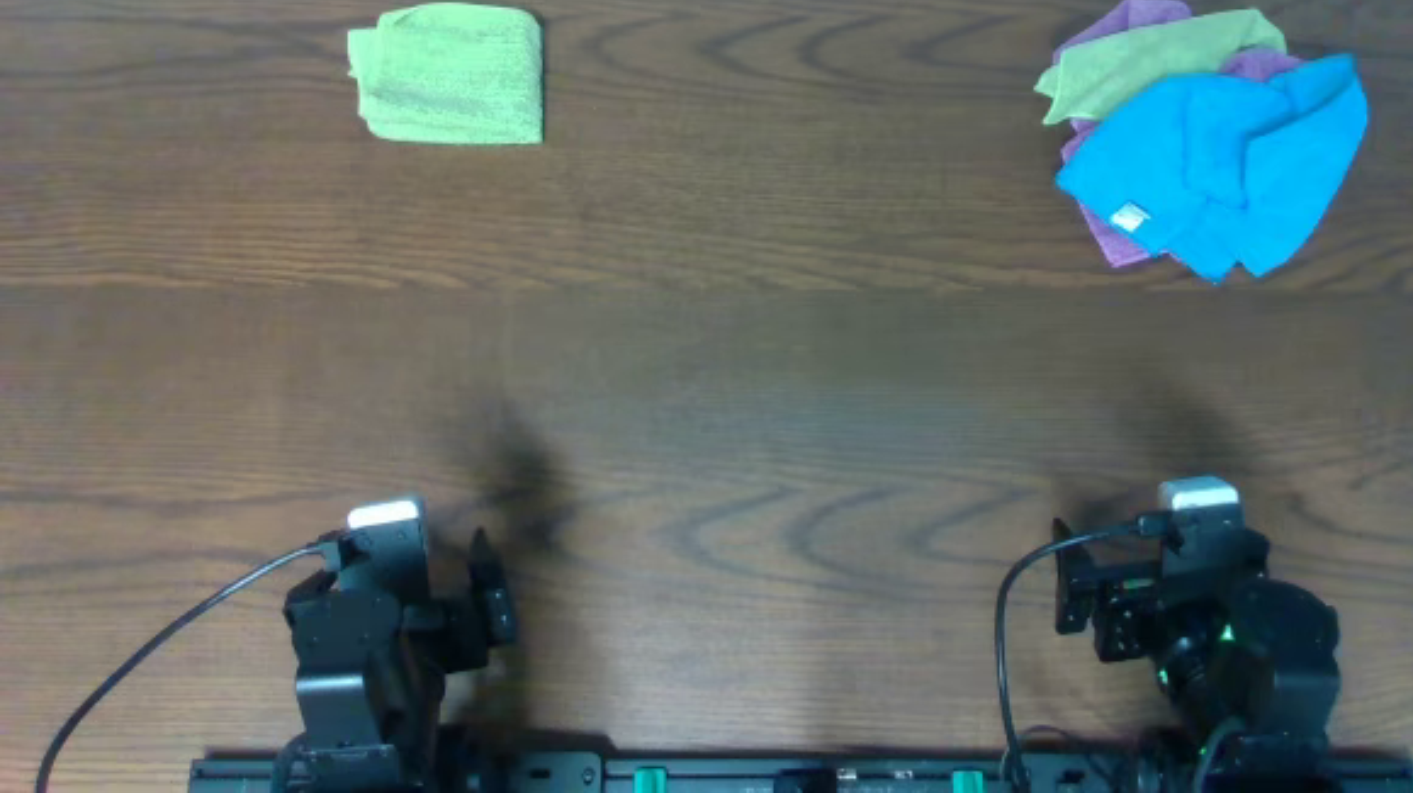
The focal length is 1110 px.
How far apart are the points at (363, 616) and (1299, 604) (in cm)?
51.2
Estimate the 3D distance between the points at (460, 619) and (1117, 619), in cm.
42.4
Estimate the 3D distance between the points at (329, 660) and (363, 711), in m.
0.032
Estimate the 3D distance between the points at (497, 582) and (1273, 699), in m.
0.474
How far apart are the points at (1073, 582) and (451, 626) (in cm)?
40.4
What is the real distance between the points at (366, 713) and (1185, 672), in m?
0.472
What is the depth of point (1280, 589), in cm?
62.3
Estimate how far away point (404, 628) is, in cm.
60.5
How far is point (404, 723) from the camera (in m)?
0.629
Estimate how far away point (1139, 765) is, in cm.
69.9
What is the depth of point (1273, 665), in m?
0.580
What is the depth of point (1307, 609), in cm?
61.1
